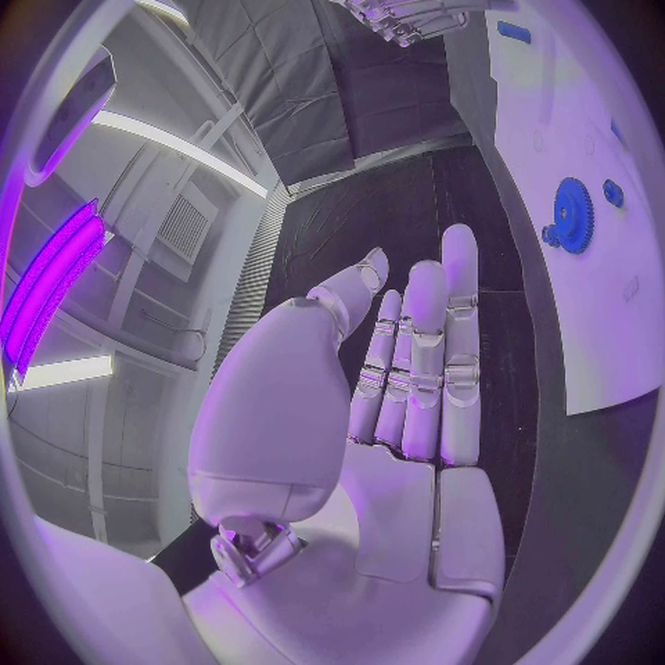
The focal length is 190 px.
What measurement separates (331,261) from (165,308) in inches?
67.13

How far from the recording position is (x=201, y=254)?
1.744 meters

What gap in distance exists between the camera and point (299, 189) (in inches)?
55.78

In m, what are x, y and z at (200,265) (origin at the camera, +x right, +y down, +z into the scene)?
(-1.499, -0.604, 1.725)

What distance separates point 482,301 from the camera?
0.582 metres

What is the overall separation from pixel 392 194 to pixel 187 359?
6.341 feet

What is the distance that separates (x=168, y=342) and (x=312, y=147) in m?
1.832

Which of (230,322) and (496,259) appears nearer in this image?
(496,259)

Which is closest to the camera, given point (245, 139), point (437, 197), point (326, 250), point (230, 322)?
point (437, 197)

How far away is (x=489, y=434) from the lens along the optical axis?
1.529ft

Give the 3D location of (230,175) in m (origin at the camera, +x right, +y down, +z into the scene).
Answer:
(-0.962, -1.159, 1.342)

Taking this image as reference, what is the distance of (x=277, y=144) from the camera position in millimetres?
1057

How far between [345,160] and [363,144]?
0.153 meters

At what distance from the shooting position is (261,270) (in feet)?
4.228

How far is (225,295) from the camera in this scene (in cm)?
146.1

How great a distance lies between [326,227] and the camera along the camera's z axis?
1.079 meters

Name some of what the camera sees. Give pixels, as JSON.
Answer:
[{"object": "blue gear", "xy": [570, 215]}]

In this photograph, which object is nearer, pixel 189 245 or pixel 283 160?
pixel 283 160
